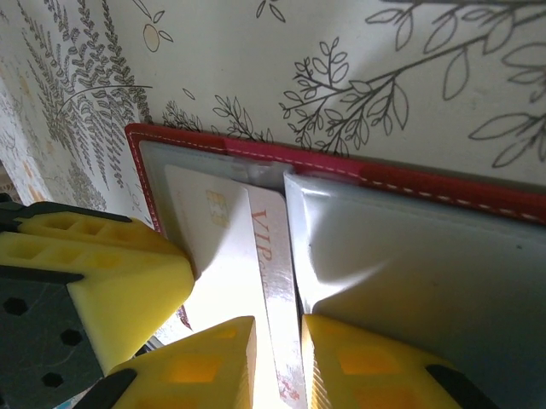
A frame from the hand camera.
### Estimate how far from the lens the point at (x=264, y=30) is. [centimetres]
The estimated depth of the point at (x=264, y=30) from the camera is 7.1 centimetres.

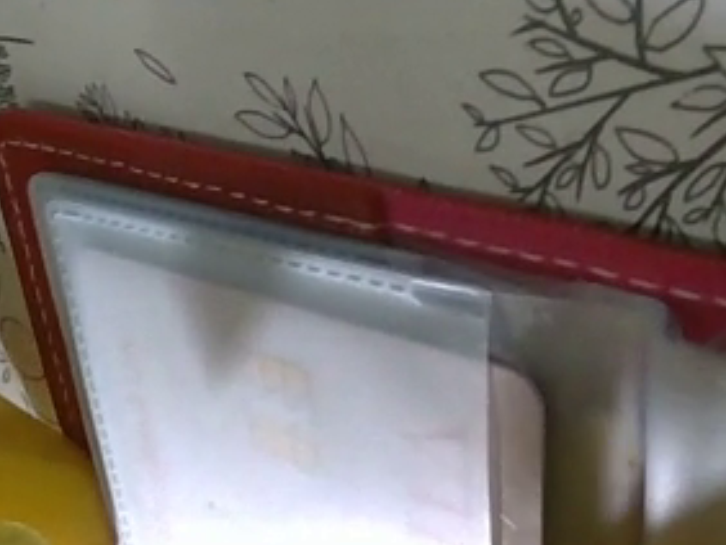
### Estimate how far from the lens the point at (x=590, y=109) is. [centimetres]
The estimated depth of the point at (x=590, y=109) from the camera is 6.9 centimetres.

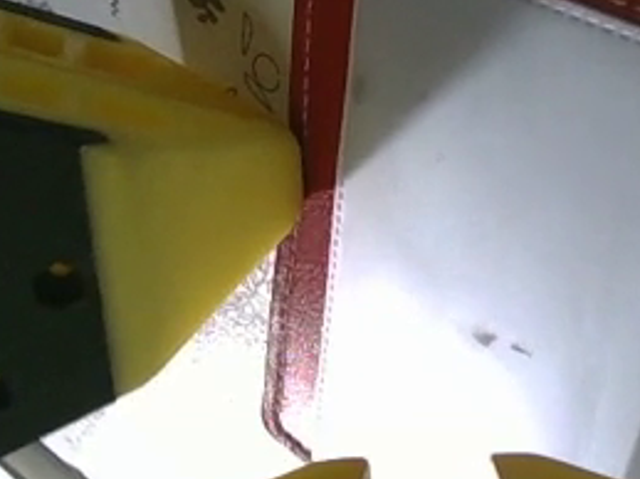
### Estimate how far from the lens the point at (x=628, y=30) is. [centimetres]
The estimated depth of the point at (x=628, y=30) from the camera is 10.3 centimetres.

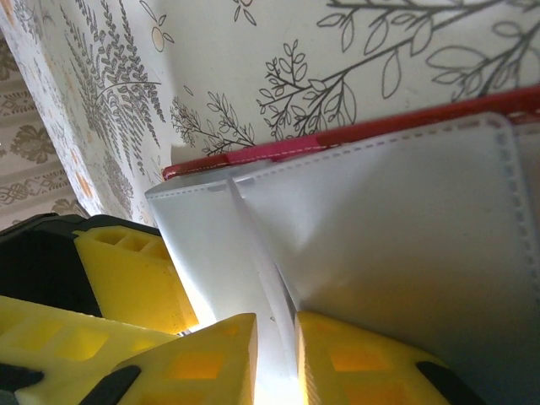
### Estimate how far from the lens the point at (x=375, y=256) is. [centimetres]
The estimated depth of the point at (x=375, y=256) from the camera is 6.8 centimetres.

